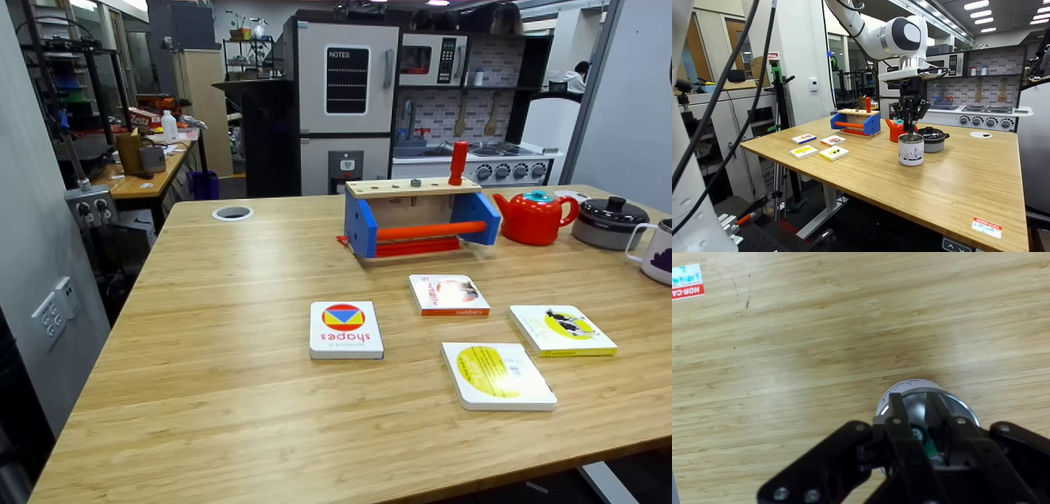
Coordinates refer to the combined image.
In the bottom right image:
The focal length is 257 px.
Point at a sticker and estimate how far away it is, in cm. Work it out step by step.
Position in the image: (683, 283)
Opposite edges: (680, 266), (685, 298)
Size in pixels = sqrt((685 - 680)^2 + (298 - 266)^2) = 32 px
True size ≈ 3.6 cm
Depth = focal length * true size / size in pixels = 257 * 3.6 / 32 = 28.9 cm
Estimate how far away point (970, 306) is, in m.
0.273
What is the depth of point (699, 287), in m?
0.298
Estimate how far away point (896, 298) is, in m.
0.279
